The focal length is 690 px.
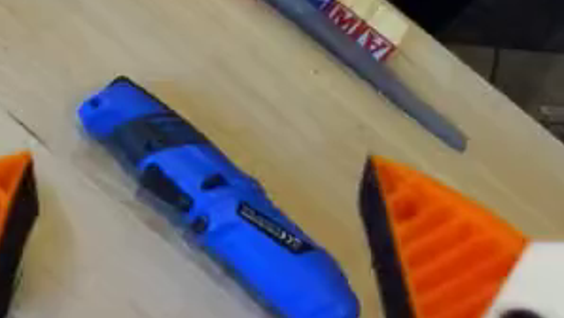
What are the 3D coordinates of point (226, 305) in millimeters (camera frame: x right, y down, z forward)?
(-34, 88, 417)

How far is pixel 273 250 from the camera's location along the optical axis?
1.309ft

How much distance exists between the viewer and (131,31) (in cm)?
47.2

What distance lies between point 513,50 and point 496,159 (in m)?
1.63

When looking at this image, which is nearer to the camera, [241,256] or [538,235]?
[241,256]

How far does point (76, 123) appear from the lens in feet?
1.38

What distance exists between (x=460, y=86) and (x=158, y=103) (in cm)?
29.6

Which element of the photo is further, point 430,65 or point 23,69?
point 430,65

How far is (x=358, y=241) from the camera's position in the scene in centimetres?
48.6

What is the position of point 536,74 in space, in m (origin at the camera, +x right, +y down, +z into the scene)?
(0.718, -0.244, 2.104)

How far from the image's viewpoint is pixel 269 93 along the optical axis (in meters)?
0.51

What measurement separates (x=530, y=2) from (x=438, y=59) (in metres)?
2.04

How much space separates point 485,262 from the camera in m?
0.14

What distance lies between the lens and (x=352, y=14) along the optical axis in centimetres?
54.8

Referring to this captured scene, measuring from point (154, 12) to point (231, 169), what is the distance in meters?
0.15

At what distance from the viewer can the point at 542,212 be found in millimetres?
585

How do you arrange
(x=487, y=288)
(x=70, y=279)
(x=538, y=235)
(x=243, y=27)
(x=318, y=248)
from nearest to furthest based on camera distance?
(x=487, y=288) < (x=70, y=279) < (x=318, y=248) < (x=243, y=27) < (x=538, y=235)

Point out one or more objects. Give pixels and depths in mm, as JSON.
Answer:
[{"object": "screwdriver", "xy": [222, 209], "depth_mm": 398}]
